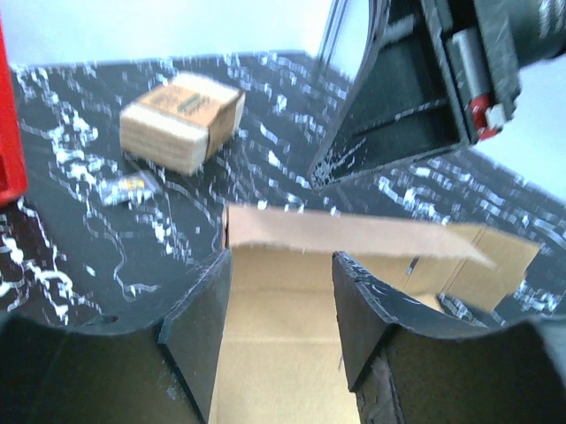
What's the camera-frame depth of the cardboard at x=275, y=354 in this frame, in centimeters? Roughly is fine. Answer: Maybe 27 cm.
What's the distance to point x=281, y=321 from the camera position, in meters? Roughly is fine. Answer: The depth is 0.29 m.
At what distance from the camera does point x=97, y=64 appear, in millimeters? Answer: Close to 571 mm.
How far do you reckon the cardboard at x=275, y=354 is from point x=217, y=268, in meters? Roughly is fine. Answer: ~0.17 m
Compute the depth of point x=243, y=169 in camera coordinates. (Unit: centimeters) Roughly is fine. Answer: Estimated at 44 cm.
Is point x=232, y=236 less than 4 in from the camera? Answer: no
